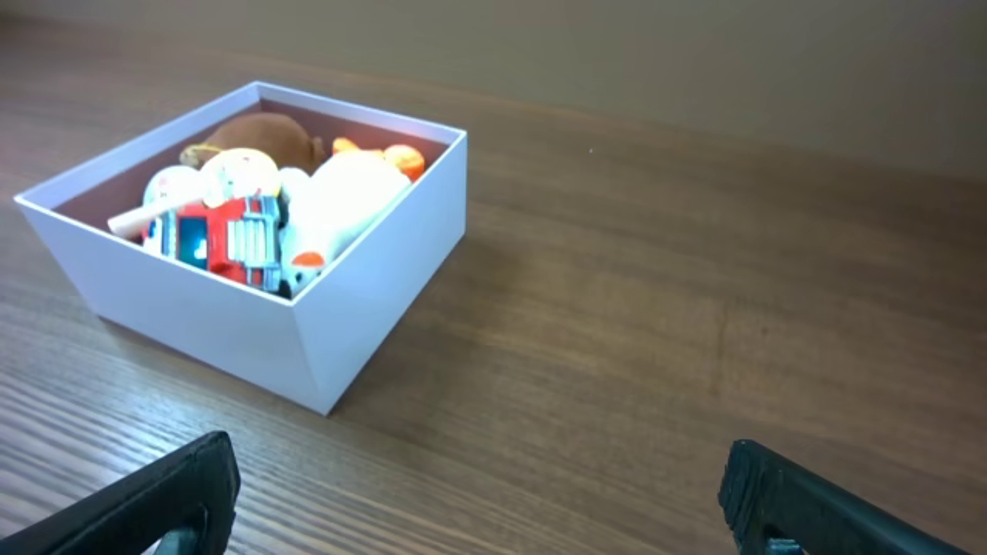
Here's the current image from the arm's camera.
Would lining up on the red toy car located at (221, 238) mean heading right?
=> nope
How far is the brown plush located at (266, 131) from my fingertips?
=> approximately 13.2 inches
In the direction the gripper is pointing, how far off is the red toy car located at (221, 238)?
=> approximately 7.1 inches
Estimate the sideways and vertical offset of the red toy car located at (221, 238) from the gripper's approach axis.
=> left: 5.7 inches / down: 0.9 inches
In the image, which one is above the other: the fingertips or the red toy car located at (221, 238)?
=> the red toy car located at (221, 238)
